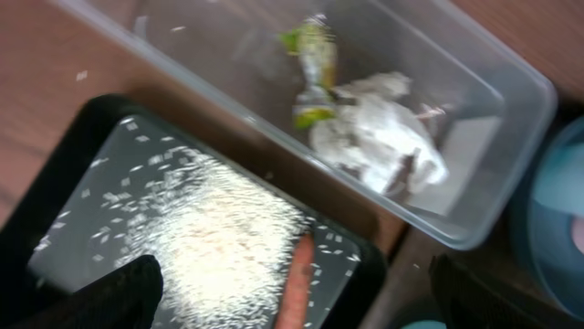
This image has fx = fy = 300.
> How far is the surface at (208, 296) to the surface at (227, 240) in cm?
5.3
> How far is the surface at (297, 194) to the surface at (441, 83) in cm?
16.2
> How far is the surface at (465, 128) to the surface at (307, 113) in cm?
14.0
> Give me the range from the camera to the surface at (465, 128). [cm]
25.7
